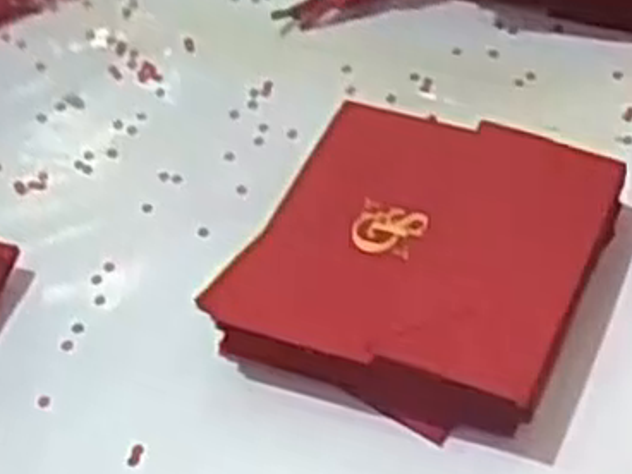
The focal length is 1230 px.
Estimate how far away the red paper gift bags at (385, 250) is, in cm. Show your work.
Endpoints: (206, 285), (532, 418)
True span ≈ 15.5 cm
Apparent span = √((532 − 206)² + (418 − 285)²) = 352 px
Distance from the camera = focal length × true span ÷ apparent span = 1230 × 15.5 ÷ 352 = 54.2 cm
